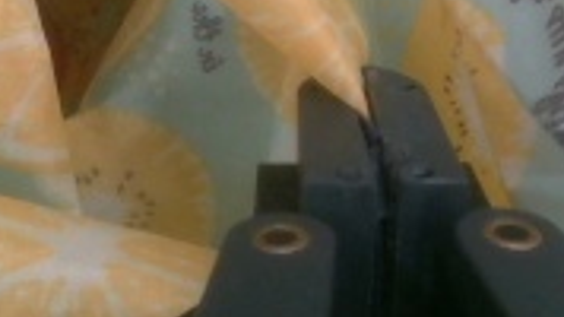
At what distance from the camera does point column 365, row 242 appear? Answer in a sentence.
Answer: The depth of point column 365, row 242 is 78mm.
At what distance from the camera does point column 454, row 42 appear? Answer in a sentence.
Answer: The depth of point column 454, row 42 is 102mm.
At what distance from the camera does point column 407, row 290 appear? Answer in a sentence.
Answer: The depth of point column 407, row 290 is 79mm.
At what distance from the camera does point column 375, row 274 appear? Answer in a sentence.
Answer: The depth of point column 375, row 274 is 81mm.
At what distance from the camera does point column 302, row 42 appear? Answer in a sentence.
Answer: The depth of point column 302, row 42 is 94mm.
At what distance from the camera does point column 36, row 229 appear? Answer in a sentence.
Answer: The depth of point column 36, row 229 is 88mm.
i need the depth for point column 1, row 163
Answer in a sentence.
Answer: From the viewpoint of this photo, point column 1, row 163 is 93mm away.
